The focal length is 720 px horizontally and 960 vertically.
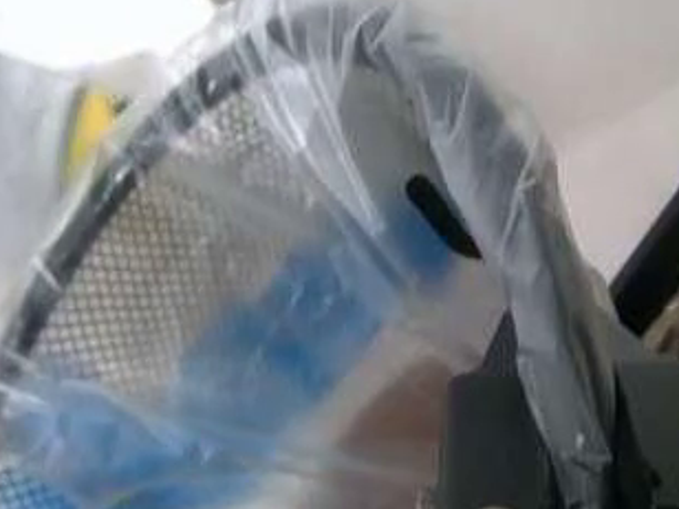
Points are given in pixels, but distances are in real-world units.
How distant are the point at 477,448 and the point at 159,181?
0.130 meters

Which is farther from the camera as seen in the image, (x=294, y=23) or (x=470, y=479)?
(x=294, y=23)

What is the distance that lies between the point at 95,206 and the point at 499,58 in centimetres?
27.1

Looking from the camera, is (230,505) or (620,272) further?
(620,272)

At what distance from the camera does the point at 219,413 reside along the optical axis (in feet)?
0.727

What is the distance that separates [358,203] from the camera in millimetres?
166

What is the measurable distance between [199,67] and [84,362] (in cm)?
8.4

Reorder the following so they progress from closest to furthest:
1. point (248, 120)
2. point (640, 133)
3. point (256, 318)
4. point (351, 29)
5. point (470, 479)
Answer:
point (470, 479) < point (351, 29) < point (248, 120) < point (256, 318) < point (640, 133)

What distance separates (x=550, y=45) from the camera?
417 millimetres

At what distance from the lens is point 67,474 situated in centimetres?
22.5

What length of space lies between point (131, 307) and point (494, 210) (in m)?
0.142

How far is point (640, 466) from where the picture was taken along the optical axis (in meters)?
0.089

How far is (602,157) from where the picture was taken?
45.5cm

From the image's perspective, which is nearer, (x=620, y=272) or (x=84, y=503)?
(x=84, y=503)

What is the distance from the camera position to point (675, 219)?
478 millimetres

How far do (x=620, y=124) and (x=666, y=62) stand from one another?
40 mm

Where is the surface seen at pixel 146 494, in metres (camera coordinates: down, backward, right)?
(0.055, -0.226, -0.057)

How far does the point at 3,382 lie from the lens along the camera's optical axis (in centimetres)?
22.5

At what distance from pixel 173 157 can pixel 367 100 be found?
71 millimetres

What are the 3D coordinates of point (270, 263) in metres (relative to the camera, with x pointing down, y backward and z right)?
(0.002, -0.202, -0.018)

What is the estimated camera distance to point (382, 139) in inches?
6.07

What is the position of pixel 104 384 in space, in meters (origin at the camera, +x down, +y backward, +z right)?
(0.030, -0.226, -0.068)

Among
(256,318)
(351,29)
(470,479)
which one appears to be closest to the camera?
(470,479)
